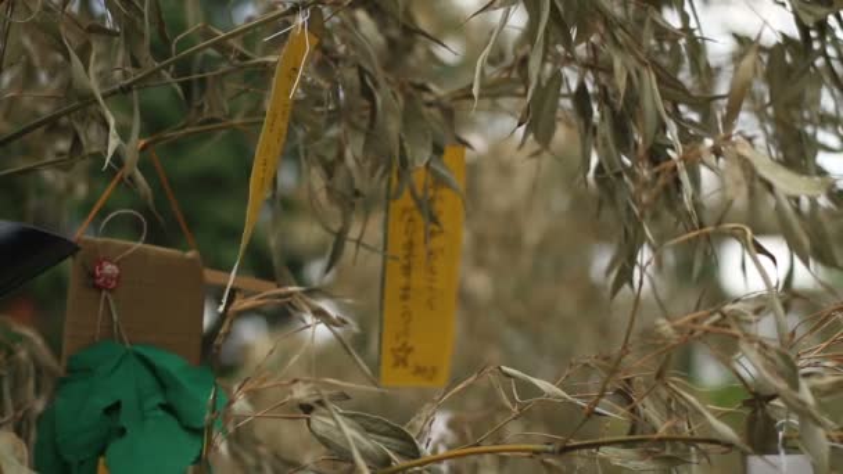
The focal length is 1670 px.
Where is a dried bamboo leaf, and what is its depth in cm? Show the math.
Location: (94, 90)
Endpoints: (63, 38), (110, 162)
Apparent size = sqrt((110 - 63)^2 + (162 - 38)^2) = 133 px
True size: about 8.0 cm
Depth = focal length * true size / apparent size = 1670 * 8.0 / 133 = 100.5 cm
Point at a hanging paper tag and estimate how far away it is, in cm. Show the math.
Location: (273, 133)
Endpoints: (223, 305), (304, 28)
Apparent size = sqrt((304 - 223)^2 + (305 - 28)^2) = 289 px
True size: about 17.1 cm
Depth = focal length * true size / apparent size = 1670 * 17.1 / 289 = 98.8 cm
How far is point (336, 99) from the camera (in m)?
1.146
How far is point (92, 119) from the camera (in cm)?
115.7
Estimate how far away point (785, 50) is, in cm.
114.6
